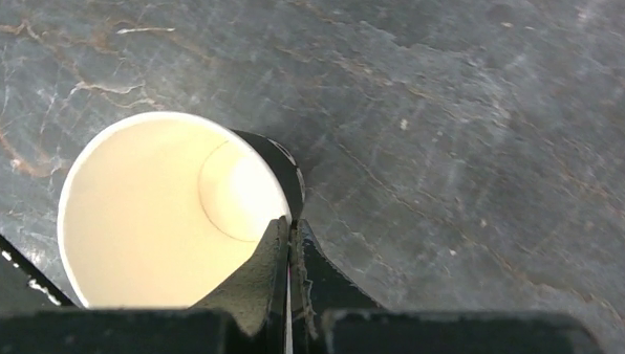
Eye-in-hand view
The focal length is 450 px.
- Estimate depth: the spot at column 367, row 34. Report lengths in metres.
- 0.249 metres
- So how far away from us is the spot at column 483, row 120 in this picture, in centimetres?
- 25.3 centimetres
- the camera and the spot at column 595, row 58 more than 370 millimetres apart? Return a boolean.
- False
